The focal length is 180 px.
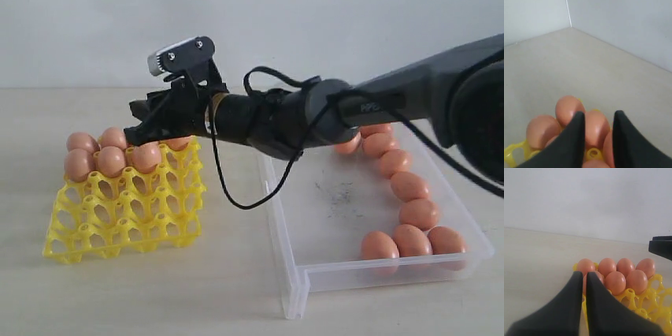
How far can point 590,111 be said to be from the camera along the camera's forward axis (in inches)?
9.43

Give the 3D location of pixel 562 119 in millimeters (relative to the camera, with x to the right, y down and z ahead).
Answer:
(-36, 50, 257)

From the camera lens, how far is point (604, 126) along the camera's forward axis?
225mm

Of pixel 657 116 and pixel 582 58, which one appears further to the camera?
pixel 582 58

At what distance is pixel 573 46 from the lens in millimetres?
585

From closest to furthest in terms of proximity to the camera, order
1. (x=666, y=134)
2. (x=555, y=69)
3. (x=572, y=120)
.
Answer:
(x=572, y=120)
(x=666, y=134)
(x=555, y=69)

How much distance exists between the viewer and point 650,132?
27.9cm

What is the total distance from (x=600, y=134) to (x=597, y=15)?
0.43 m

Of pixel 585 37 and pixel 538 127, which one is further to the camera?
pixel 585 37

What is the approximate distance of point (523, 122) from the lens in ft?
1.11

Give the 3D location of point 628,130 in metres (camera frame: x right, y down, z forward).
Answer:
(0.020, 0.024, 0.091)

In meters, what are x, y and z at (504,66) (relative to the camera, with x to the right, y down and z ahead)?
(-0.238, -0.051, 0.531)

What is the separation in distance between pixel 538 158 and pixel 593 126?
157mm

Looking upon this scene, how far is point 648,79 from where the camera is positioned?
38.6 centimetres

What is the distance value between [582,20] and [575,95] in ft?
1.21

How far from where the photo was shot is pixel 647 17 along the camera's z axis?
15.17 inches

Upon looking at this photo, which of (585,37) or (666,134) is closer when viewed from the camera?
(666,134)

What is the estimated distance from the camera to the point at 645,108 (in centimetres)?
31.9

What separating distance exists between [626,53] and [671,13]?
0.597 ft

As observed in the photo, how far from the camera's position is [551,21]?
684mm

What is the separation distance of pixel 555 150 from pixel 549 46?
570 mm

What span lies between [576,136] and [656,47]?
37.3cm

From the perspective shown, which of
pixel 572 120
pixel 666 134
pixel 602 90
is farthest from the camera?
pixel 602 90
